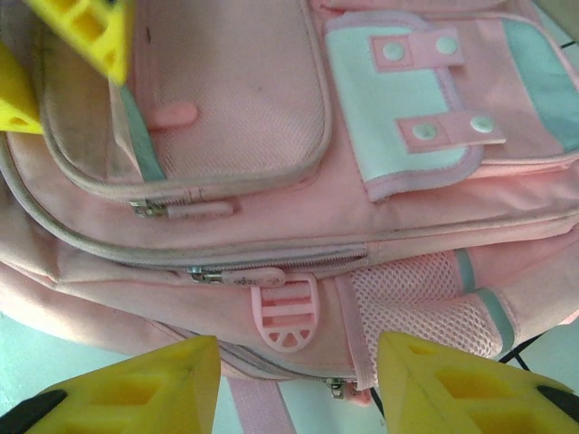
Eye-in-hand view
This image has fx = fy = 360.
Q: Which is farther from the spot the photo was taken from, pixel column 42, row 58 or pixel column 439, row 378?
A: pixel column 42, row 58
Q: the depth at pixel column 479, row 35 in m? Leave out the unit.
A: 0.239
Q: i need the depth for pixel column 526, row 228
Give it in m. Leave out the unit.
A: 0.203
